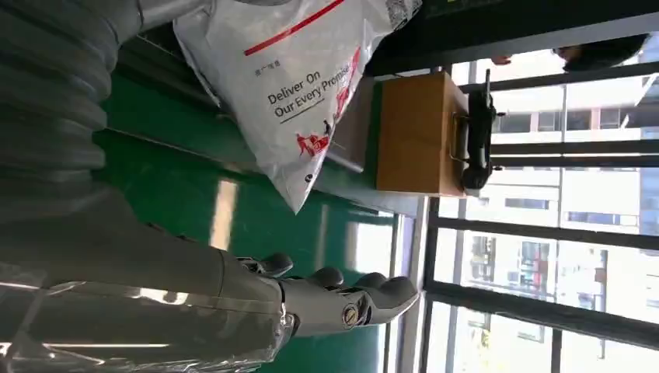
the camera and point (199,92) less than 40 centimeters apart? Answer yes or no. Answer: Yes.
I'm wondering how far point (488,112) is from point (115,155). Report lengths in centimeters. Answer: It's about 49.8 centimeters.
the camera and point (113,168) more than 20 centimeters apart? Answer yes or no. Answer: Yes.
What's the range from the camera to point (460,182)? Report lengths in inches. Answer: Point (460,182) sits about 22.8 inches away.
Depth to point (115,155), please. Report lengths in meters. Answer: 0.264 meters, roughly.
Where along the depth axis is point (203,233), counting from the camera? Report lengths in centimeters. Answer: It's about 33.4 centimeters away.
